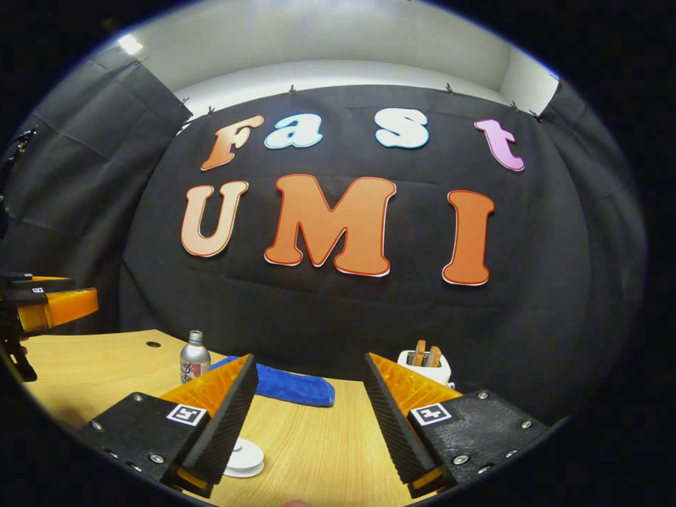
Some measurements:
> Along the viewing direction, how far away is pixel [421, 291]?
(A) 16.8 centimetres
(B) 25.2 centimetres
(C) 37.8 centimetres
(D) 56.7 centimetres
D
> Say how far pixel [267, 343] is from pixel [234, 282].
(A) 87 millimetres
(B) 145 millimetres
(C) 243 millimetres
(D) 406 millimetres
C
